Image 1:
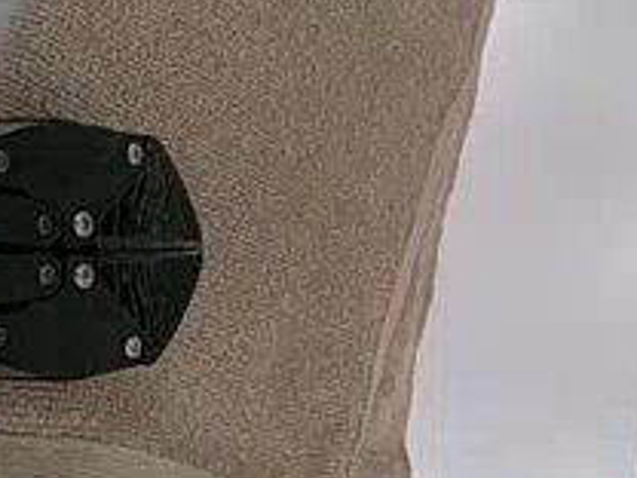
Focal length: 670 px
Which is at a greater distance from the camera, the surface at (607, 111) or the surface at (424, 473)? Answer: The surface at (607, 111)
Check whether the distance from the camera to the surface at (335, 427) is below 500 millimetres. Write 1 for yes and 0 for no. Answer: 1
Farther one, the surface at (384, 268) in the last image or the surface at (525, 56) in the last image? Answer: The surface at (525, 56) in the last image
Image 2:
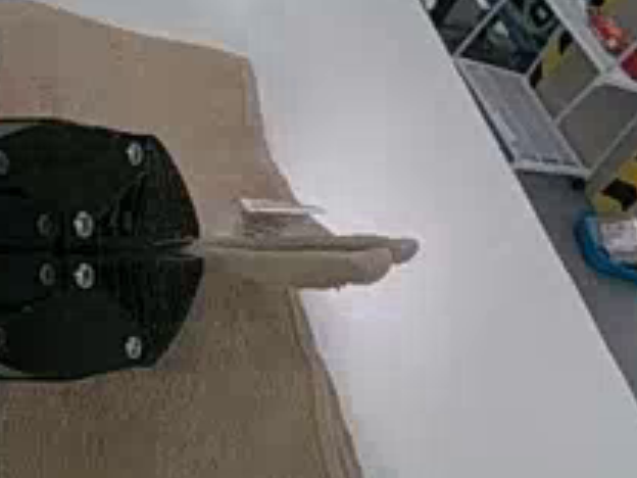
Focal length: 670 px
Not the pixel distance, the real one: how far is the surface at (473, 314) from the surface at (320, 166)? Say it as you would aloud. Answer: One hundred fifty-nine millimetres
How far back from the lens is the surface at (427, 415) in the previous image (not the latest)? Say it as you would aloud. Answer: Two hundred eighty millimetres
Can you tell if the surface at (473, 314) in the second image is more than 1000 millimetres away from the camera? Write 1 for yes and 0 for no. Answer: 0
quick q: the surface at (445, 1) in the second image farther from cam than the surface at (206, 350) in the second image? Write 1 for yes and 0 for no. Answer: 1
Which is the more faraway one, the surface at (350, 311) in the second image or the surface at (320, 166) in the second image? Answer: The surface at (320, 166) in the second image
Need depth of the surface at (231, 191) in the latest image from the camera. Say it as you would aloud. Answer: Four hundred forty-six millimetres
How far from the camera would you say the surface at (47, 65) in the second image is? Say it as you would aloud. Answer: Four hundred forty-three millimetres
